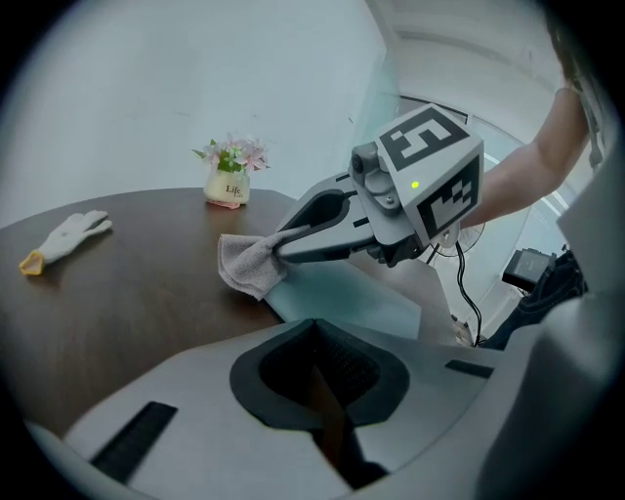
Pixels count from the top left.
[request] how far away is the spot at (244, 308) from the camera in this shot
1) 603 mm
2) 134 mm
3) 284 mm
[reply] 2
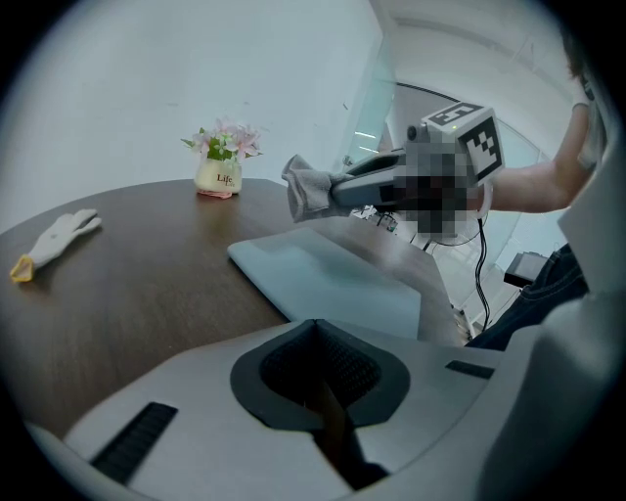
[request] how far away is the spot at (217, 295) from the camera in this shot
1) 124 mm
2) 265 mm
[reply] 1
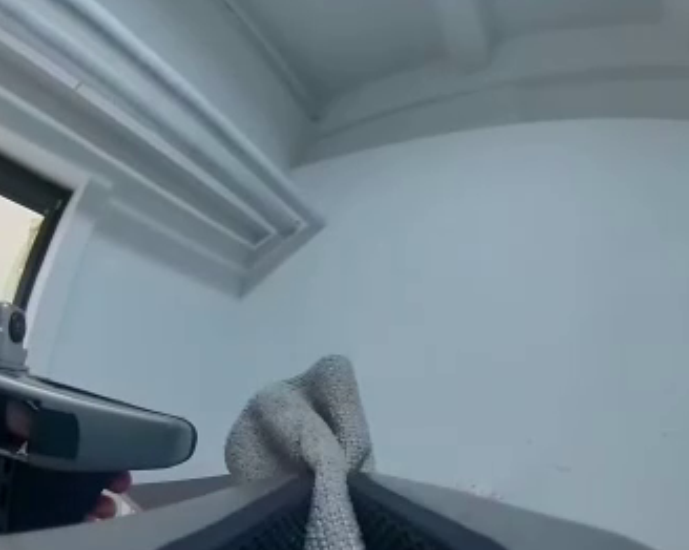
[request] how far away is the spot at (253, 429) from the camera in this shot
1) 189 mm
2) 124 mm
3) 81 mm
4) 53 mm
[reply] 2
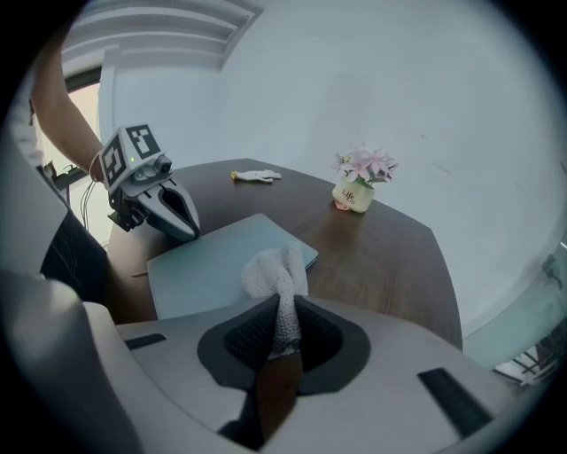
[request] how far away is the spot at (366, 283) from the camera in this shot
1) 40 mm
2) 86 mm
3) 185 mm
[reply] 3
